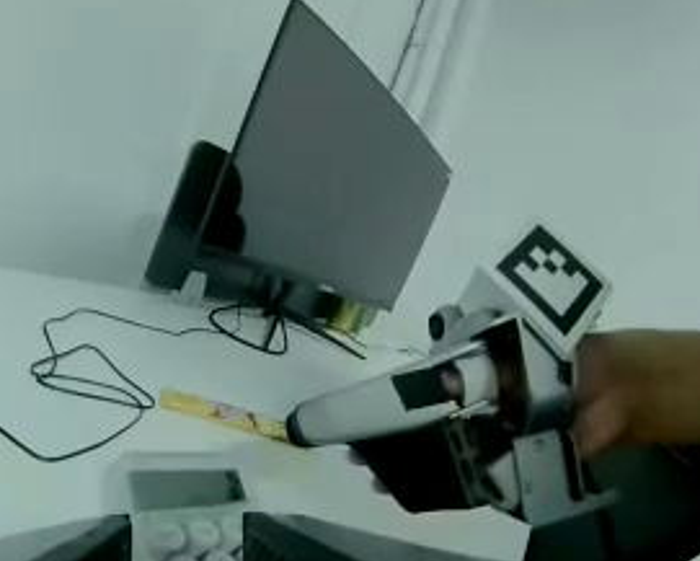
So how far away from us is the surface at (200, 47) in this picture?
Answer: It's about 60 centimeters away.
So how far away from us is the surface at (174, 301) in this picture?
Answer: It's about 59 centimeters away.
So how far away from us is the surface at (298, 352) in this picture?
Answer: It's about 65 centimeters away.
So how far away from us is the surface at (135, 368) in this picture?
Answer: It's about 32 centimeters away.
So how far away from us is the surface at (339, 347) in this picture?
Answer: It's about 83 centimeters away.
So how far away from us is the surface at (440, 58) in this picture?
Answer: It's about 119 centimeters away.
